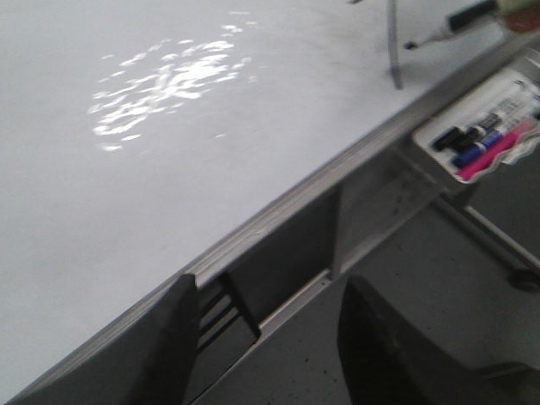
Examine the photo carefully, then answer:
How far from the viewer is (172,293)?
0.098 m

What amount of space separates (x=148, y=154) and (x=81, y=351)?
129 mm

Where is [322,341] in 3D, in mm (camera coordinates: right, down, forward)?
(133, 353, 1095)

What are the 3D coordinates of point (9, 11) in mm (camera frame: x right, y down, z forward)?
(-134, -98, 215)

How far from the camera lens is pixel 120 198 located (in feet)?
0.853

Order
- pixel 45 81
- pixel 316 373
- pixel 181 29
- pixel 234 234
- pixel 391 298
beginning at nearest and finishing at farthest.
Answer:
pixel 45 81 → pixel 181 29 → pixel 234 234 → pixel 316 373 → pixel 391 298

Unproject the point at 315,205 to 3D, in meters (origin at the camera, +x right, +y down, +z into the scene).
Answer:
(0.035, 0.002, 0.323)

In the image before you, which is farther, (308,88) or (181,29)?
(308,88)

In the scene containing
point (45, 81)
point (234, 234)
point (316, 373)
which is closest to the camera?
point (45, 81)

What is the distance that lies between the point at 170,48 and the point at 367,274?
1015 mm

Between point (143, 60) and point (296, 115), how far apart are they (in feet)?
0.353

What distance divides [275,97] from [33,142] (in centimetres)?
14.9

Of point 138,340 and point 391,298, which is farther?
point 391,298

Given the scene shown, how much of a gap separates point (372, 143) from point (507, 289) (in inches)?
39.03

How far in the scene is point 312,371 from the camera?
41.96 inches

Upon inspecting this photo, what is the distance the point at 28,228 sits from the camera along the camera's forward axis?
0.241m

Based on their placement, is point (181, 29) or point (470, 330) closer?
point (181, 29)

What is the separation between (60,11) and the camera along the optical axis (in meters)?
0.225

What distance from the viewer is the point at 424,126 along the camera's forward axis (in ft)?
1.613

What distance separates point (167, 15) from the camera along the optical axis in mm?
248

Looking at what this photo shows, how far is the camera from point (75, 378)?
0.222 feet

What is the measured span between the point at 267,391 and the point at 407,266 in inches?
19.27

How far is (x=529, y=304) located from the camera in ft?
3.585
